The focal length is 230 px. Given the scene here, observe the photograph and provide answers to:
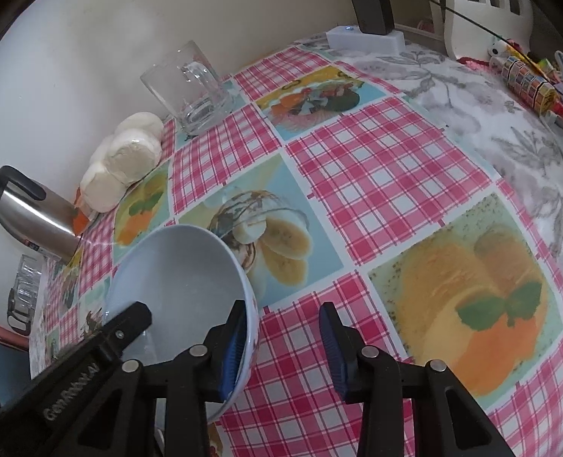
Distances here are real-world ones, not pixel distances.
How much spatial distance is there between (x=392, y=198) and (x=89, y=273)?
383 millimetres

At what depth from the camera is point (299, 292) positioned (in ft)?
0.45

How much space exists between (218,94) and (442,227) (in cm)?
27.4

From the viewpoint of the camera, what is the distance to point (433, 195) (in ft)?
0.42

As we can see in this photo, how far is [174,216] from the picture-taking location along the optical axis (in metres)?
0.21

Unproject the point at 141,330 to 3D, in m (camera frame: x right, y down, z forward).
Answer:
(-0.090, 0.063, 0.119)

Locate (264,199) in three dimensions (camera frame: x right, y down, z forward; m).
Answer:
(-0.013, -0.022, 0.179)

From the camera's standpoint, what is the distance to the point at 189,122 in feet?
0.89

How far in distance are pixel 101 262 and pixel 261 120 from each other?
278mm

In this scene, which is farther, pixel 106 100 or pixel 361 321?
pixel 106 100

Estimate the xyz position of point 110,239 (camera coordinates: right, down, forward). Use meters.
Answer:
(-0.236, 0.011, 0.258)

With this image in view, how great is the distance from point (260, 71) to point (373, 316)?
0.37 m

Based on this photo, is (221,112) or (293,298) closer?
(293,298)

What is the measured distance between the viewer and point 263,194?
0.594ft

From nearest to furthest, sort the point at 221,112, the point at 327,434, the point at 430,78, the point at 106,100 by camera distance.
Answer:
the point at 327,434 → the point at 430,78 → the point at 221,112 → the point at 106,100

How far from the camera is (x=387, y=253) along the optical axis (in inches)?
4.98

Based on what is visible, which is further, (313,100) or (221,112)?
(221,112)

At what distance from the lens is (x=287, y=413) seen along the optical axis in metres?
0.10

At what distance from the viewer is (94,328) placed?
0.20 m

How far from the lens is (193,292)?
13.9cm

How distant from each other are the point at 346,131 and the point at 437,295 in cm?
14.6

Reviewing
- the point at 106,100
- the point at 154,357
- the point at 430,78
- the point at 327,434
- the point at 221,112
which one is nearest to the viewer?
the point at 327,434

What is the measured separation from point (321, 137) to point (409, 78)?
5.50 inches
